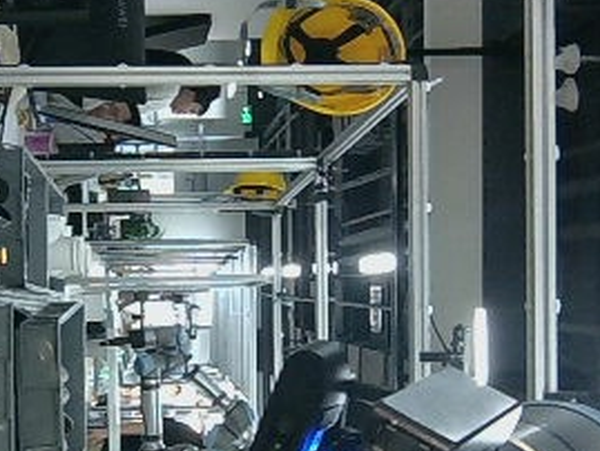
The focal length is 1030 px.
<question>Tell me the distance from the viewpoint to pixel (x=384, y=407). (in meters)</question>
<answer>Depth: 0.340 m.</answer>
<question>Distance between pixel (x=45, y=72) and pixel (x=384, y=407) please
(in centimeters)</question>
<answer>Best guess: 163.5 cm.</answer>
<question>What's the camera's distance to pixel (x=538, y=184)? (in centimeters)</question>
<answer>Roughly 140.2 cm.</answer>
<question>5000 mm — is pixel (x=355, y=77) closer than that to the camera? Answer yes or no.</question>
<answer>Yes.</answer>
